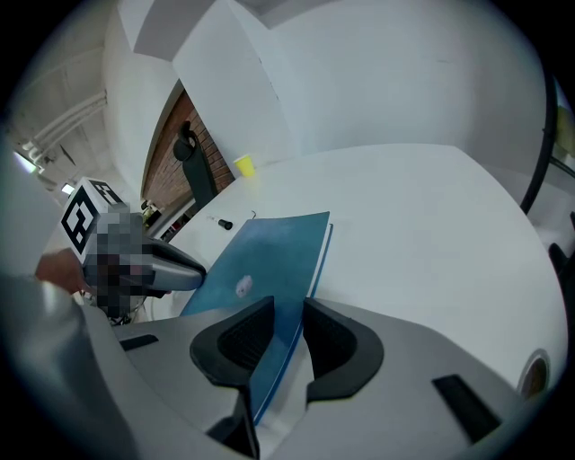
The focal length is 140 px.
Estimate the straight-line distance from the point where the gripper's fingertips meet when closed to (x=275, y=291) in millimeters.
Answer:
17

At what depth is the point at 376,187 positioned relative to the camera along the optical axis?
7.53 inches

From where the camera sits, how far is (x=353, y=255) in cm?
13.0

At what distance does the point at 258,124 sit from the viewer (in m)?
0.41

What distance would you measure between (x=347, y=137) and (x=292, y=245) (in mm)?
579

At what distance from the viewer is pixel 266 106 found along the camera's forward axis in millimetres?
353

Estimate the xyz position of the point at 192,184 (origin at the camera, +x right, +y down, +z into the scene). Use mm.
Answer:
(-642, -316, 770)

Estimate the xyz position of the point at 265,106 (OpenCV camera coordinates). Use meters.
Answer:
(-0.077, -0.419, 0.354)

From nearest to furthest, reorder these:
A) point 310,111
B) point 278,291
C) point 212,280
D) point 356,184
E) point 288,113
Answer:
point 278,291 < point 212,280 < point 356,184 < point 288,113 < point 310,111

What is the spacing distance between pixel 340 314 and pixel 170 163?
74.35 inches

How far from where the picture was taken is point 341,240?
14.9 centimetres

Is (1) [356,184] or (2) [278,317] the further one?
(1) [356,184]

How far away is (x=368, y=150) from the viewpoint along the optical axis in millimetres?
311

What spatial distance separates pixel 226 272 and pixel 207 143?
1.06m

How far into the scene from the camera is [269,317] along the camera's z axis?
9.8 cm

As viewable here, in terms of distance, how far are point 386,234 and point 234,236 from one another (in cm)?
21.8

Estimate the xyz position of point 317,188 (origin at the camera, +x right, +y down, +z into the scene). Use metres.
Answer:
(0.056, -0.084, 0.250)

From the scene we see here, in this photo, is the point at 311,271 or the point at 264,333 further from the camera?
the point at 311,271

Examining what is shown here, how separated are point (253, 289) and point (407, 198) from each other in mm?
231

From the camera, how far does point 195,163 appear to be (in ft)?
1.99

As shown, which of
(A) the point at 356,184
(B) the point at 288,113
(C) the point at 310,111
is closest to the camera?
(A) the point at 356,184

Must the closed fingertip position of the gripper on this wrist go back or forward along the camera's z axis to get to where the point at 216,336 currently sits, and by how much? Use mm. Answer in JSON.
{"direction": "back", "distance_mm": 56}

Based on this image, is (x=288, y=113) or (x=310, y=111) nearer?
(x=288, y=113)

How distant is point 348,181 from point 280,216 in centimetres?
13.9

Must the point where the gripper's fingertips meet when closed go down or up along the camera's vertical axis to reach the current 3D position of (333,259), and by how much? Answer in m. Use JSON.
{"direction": "up", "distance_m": 0.024}

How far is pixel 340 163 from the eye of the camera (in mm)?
305

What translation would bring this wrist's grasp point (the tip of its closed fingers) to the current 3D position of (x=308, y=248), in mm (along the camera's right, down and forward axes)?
(27, -36, 28)
